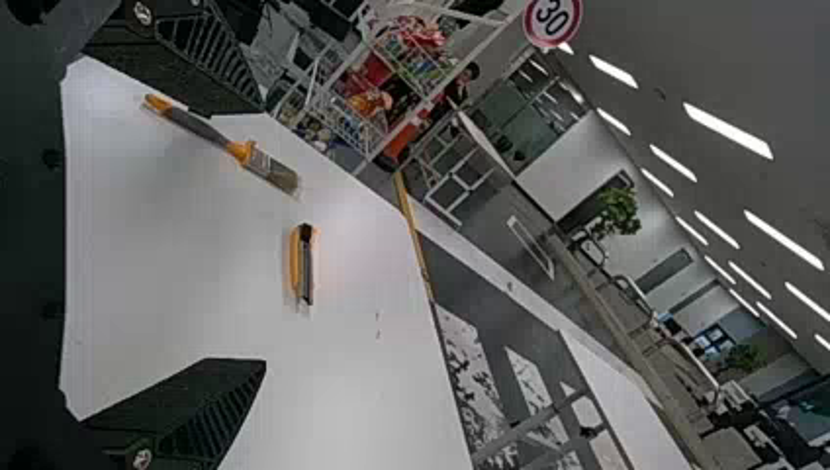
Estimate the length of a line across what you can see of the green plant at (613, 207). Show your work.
Actual span ≈ 72.1 cm
Opposite edges: (611, 188), (617, 231)
Apparent span = √((617 − 611)² + (231 − 188)²) = 43 px
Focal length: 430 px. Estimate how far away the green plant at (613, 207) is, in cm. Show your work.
Distance = focal length × actual span ÷ apparent span = 430 × 72.1 ÷ 43 = 721.0 cm
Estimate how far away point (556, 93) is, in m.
6.681
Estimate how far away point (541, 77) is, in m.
6.654
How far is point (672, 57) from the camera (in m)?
4.325
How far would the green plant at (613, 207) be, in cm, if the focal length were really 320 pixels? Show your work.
Distance = focal length × actual span ÷ apparent span = 320 × 72.1 ÷ 43 = 536.6 cm
